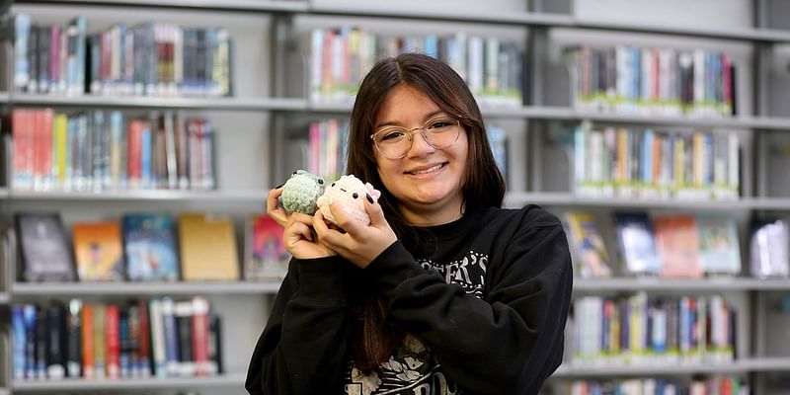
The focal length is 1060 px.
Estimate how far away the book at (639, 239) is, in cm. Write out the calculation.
Endpoints: (631, 212), (642, 274)
Actual span ~ 24.0 cm
Apparent span = sqrt((642 - 631)**2 + (274 - 212)**2) = 63 px
Depth = focal length * actual span / apparent span = 1060 * 24.0 / 63 = 403.8 cm
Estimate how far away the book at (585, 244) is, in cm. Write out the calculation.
Endpoints: (579, 211), (597, 276)
Actual span ~ 25.4 cm
Apparent span = sqrt((597 - 579)**2 + (276 - 211)**2) = 67 px
Depth = focal length * actual span / apparent span = 1060 * 25.4 / 67 = 401.9 cm
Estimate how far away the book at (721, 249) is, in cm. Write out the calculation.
Endpoints: (719, 217), (719, 274)
Actual span ~ 22.6 cm
Apparent span = 274 - 217 = 57 px
Depth = focal length * actual span / apparent span = 1060 * 22.6 / 57 = 420.3 cm
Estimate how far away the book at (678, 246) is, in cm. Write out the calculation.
Endpoints: (674, 215), (682, 277)
Actual span ~ 24.4 cm
Apparent span = sqrt((682 - 674)**2 + (277 - 215)**2) = 63 px
Depth = focal length * actual span / apparent span = 1060 * 24.4 / 63 = 410.5 cm
